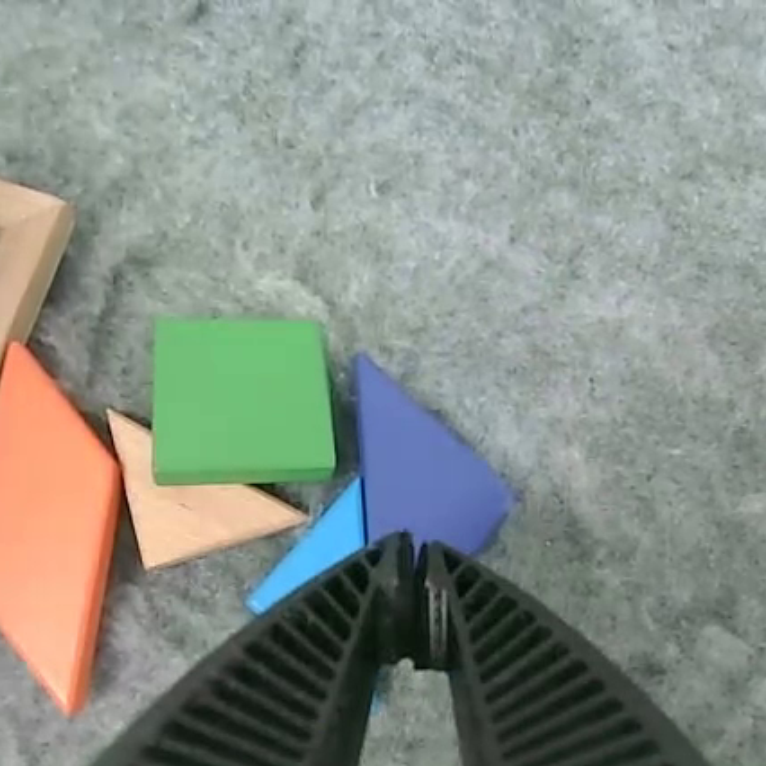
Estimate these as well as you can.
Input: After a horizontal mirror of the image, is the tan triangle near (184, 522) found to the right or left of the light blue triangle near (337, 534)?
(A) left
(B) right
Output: B
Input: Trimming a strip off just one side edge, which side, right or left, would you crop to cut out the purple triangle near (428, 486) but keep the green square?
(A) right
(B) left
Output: A
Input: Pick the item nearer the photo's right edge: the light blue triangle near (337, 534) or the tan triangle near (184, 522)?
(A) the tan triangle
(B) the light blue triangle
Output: B
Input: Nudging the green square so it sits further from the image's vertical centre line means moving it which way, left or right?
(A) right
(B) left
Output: B
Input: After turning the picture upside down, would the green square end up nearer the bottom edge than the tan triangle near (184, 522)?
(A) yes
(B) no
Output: A
